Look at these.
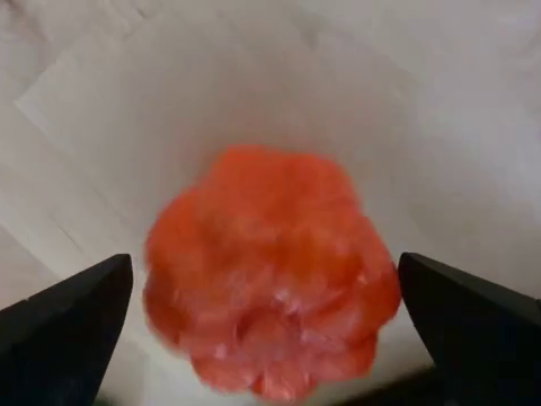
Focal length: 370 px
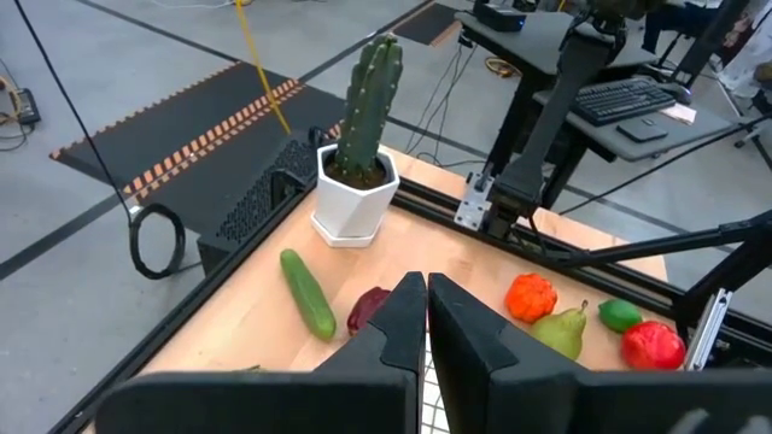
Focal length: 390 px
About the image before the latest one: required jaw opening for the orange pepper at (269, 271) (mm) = 74
